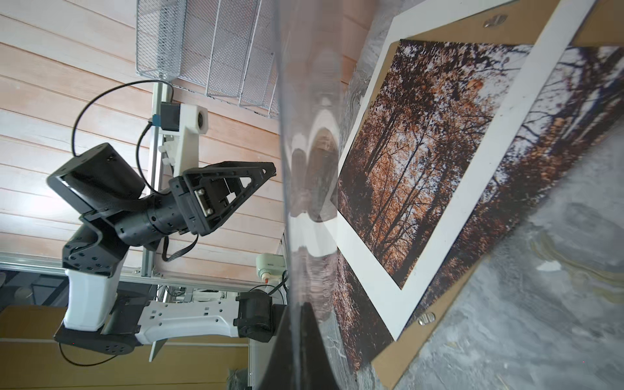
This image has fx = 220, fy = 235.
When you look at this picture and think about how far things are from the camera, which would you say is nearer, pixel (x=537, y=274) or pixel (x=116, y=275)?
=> Pixel (x=537, y=274), I think.
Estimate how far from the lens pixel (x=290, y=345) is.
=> Looks like 7.0 centimetres.
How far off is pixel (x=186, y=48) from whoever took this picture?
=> It's 45.2 centimetres away.
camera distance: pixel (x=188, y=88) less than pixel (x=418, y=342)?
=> No
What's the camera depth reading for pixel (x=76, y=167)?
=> That's 21.8 centimetres.
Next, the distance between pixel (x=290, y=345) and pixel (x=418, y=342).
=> It's about 23.4 centimetres.
